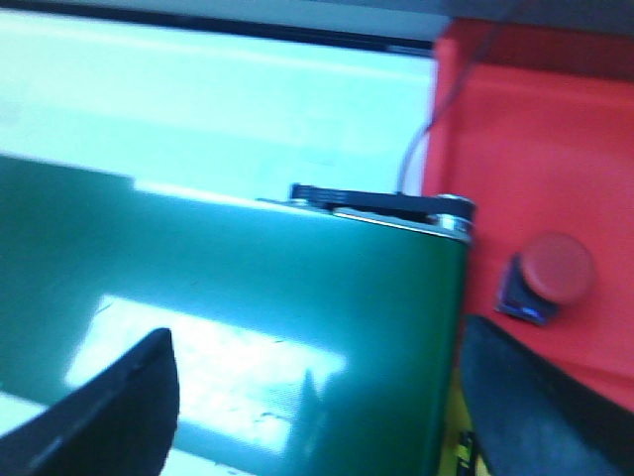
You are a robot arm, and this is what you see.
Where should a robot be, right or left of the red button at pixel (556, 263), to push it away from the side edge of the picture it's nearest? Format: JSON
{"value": "right"}
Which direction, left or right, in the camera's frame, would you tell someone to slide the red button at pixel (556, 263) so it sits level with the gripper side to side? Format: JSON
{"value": "left"}
